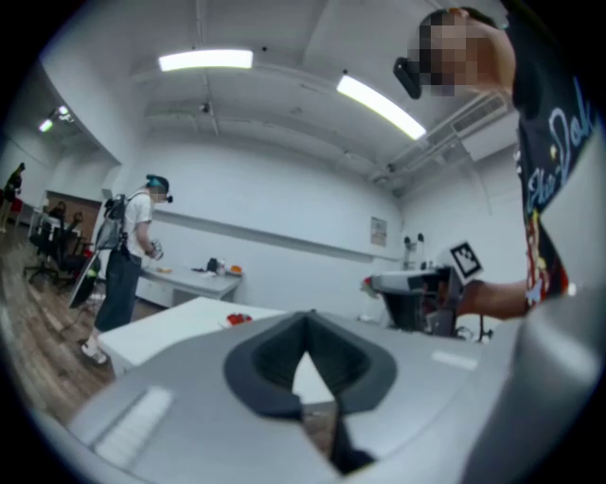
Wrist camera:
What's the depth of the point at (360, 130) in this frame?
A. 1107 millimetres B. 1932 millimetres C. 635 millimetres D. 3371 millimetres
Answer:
B
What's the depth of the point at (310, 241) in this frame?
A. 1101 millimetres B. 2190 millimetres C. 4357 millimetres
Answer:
B
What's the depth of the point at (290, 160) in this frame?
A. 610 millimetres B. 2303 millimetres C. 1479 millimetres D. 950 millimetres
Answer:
B
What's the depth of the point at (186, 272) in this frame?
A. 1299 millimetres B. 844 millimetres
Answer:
A
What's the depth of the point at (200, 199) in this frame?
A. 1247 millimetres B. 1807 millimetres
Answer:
B
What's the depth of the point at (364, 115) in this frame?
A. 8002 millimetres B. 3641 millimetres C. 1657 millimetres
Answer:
C
